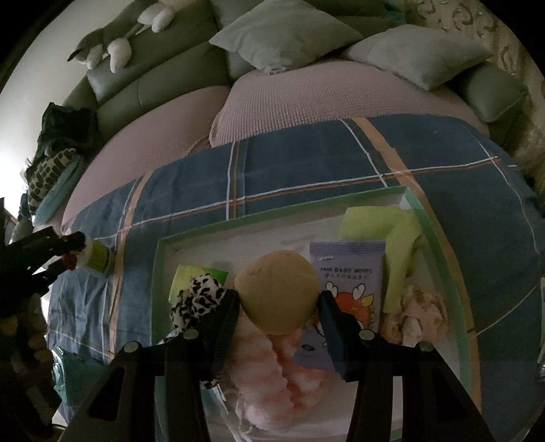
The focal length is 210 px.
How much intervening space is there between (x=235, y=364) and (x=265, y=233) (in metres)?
0.139

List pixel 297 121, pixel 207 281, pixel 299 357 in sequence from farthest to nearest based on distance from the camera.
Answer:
1. pixel 297 121
2. pixel 207 281
3. pixel 299 357

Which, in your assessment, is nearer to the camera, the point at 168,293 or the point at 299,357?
the point at 299,357

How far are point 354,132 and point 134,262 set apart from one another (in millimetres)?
396

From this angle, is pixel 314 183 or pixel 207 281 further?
pixel 314 183

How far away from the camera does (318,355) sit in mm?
129

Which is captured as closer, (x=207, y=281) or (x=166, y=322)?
(x=207, y=281)

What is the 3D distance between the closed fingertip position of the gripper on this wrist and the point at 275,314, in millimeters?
18

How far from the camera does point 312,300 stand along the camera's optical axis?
11.3 cm

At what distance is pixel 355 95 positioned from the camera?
1.163 ft

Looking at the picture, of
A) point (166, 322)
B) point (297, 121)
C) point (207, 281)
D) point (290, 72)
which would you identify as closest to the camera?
point (207, 281)

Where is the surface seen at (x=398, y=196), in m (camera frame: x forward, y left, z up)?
(0.198, -0.134, 0.048)

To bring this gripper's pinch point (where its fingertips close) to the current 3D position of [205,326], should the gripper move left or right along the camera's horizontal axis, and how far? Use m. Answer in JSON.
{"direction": "left", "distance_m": 0.032}

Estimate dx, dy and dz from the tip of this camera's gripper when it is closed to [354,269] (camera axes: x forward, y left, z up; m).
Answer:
(0.021, -0.058, 0.014)

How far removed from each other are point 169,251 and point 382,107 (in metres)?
0.459

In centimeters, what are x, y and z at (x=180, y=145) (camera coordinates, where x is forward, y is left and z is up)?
(42.8, 22.9, 22.8)

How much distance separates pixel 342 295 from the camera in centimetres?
14.3

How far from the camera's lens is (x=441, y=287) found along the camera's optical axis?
5.86 inches

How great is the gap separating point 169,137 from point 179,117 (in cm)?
11.5

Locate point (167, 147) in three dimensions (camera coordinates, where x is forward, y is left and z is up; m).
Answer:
(0.431, 0.267, 0.229)

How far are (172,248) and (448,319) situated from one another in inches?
12.27

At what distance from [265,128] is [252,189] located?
0.183 metres

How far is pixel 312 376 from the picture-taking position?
13.0 cm

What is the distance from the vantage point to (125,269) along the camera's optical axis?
259mm

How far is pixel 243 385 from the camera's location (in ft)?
0.409

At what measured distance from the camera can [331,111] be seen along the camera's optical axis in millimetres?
347

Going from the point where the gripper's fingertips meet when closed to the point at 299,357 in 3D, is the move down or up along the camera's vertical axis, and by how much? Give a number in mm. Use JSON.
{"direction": "down", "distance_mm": 48}
